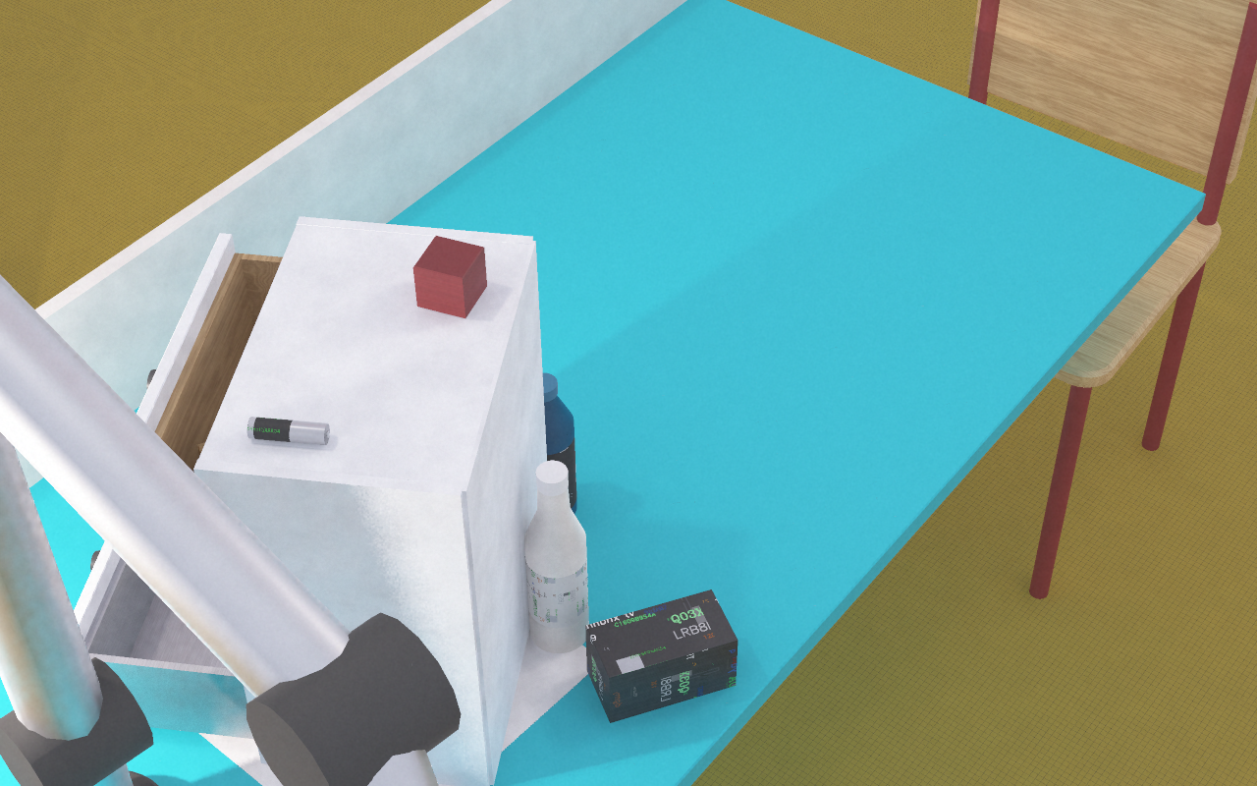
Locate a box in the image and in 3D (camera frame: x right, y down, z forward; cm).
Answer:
[661,655], at (3.1, 25.1, 188.4)

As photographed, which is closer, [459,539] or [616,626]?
[459,539]

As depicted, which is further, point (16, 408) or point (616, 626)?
point (616, 626)

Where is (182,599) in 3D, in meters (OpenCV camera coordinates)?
(-0.287, 0.133, 1.269)

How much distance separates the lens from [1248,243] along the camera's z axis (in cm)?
351.9

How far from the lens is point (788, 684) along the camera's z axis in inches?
110.86

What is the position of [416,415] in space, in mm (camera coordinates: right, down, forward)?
(-177, 18, 1649)

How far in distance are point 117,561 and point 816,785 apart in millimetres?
1137

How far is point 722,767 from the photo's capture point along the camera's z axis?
8.901 feet

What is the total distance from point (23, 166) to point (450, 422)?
233.4 centimetres

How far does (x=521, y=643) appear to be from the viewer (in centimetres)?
195.8

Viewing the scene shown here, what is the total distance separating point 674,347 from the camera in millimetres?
2306

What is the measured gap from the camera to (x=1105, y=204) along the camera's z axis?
98.12 inches

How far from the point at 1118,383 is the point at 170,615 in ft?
5.93

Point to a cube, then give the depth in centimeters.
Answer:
(450, 276), 170.6 centimeters

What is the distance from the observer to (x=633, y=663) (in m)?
1.88

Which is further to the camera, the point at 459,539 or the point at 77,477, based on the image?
the point at 459,539

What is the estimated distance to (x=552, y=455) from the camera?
6.655 feet

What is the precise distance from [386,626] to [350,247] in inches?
24.26
